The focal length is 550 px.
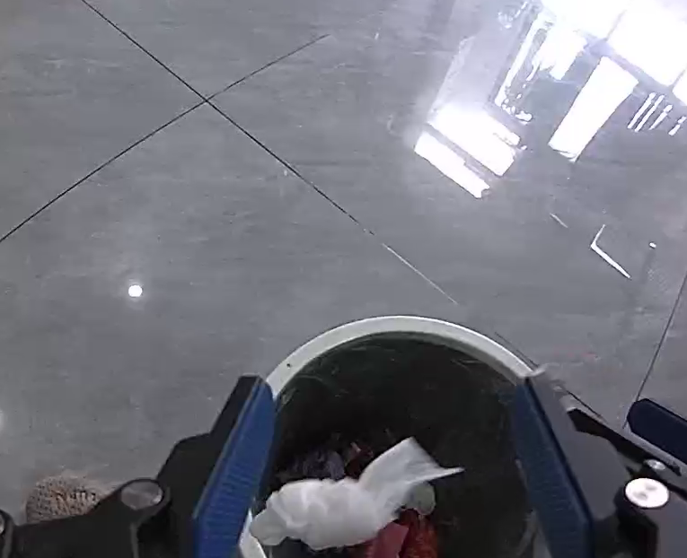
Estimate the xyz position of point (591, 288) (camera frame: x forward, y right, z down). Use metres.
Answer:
(0.808, 0.389, 0.019)

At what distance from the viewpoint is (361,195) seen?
0.81 metres

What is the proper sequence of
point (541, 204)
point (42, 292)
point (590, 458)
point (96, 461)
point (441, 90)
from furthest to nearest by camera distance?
point (441, 90)
point (541, 204)
point (42, 292)
point (96, 461)
point (590, 458)

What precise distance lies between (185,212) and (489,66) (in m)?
0.69

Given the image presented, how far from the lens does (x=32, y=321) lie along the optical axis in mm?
617

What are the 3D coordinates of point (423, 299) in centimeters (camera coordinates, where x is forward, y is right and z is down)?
(74.2, 10.8, 2.8)

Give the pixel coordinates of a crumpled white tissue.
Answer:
(348, 501)

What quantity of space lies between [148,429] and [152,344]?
10.5 cm

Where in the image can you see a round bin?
(402, 328)

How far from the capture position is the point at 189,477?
0.09 m

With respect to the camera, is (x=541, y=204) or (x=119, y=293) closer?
(x=119, y=293)

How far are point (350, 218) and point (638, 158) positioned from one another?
653 millimetres

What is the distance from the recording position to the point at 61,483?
1.612ft

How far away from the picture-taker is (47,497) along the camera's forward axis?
0.47 meters

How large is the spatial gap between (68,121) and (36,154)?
3.14 inches

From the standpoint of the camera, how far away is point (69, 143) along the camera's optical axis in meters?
0.76

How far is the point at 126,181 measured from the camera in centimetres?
74.6

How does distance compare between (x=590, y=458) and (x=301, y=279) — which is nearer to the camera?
(x=590, y=458)

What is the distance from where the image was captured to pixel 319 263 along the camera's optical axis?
74.0 centimetres
